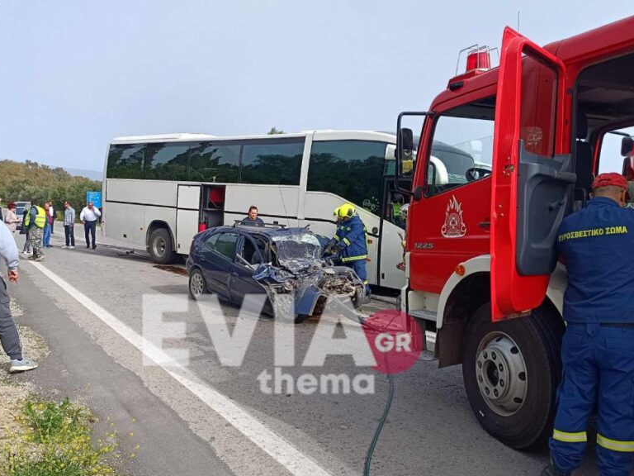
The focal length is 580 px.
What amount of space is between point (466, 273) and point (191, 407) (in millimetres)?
2406

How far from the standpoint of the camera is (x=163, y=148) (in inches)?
612

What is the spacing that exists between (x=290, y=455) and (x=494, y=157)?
2.30 m

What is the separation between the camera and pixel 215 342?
22.2ft

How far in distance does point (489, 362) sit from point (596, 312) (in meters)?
1.05

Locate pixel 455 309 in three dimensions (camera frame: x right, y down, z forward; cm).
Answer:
(110, 57, 468)

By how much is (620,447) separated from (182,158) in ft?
43.7

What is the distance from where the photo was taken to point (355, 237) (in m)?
9.60

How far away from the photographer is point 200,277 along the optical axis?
955cm

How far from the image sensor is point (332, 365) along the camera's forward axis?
19.8ft

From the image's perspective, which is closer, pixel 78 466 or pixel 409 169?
pixel 78 466

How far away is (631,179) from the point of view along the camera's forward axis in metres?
4.63

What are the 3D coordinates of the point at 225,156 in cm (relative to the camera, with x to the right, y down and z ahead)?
(-226, -201, 1410)

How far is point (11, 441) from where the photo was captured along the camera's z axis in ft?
12.2

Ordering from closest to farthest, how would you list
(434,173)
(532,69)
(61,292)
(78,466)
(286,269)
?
(78,466)
(532,69)
(434,173)
(286,269)
(61,292)

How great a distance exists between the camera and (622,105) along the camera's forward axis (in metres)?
4.77

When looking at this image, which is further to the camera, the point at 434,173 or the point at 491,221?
the point at 434,173

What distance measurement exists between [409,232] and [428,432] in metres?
1.80

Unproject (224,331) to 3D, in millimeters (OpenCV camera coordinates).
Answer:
(-1188, 1208, 7358)

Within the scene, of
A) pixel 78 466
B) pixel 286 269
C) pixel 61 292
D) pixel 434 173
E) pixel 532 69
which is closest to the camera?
pixel 78 466

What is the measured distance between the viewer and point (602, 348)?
327cm

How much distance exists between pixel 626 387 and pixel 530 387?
0.72 metres

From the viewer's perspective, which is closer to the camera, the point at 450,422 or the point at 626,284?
the point at 626,284
